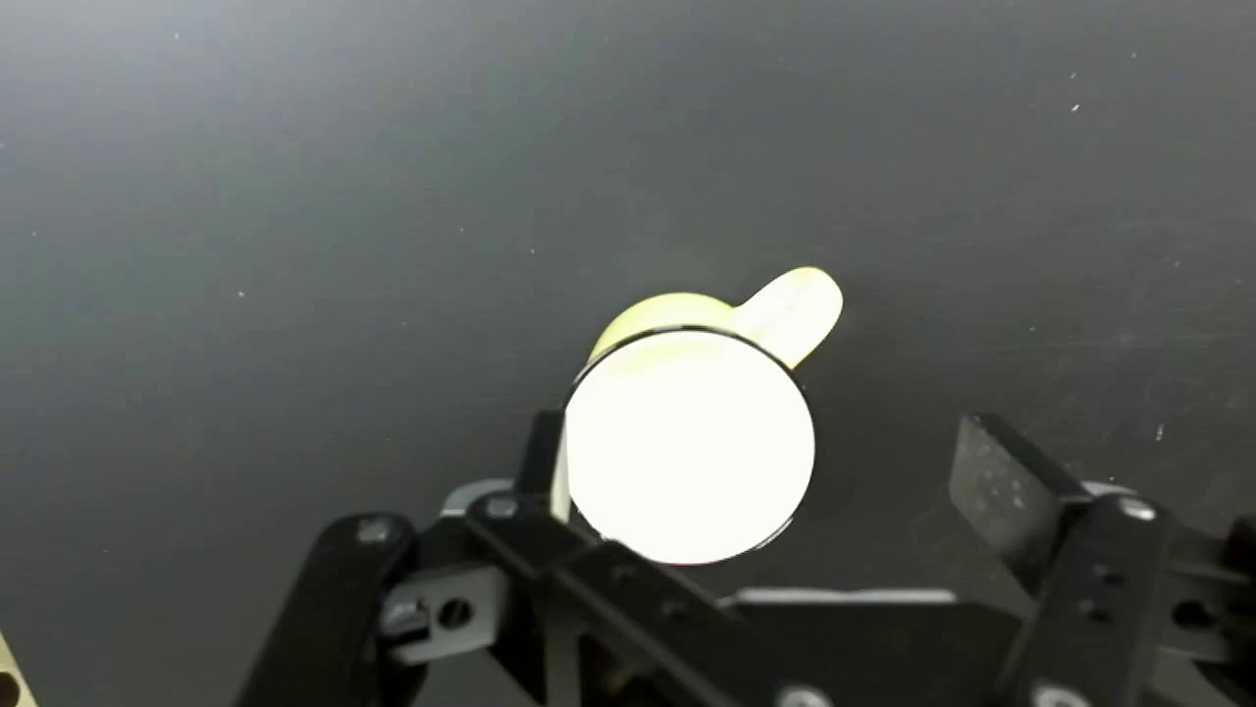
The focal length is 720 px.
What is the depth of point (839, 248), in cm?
32.1
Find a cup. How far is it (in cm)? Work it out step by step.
Position in the image: (687, 446)
Edge pixels: (574, 386), (814, 429)
Apparent size = sqrt((814 - 574)**2 + (429 - 386)**2) = 244 px
Physical size ~ 8.4 cm
Depth = focal length * physical size / apparent size = 720 * 8.4 / 244 = 24.8 cm
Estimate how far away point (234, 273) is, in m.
0.333
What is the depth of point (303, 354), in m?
0.343
